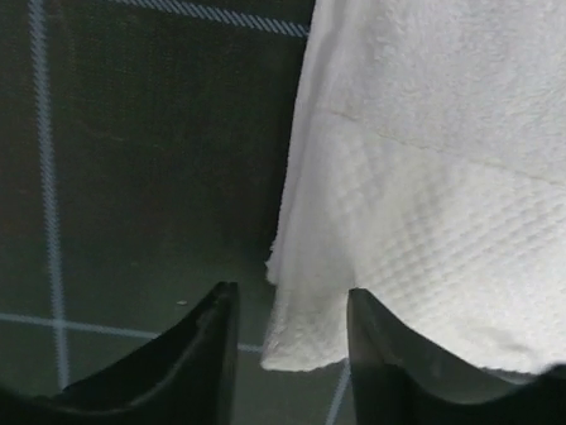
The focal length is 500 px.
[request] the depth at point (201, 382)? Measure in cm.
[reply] 8.9
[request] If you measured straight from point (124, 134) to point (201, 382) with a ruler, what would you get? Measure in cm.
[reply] 7.9
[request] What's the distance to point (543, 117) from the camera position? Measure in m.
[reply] 0.134
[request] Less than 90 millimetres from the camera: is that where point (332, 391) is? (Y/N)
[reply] N
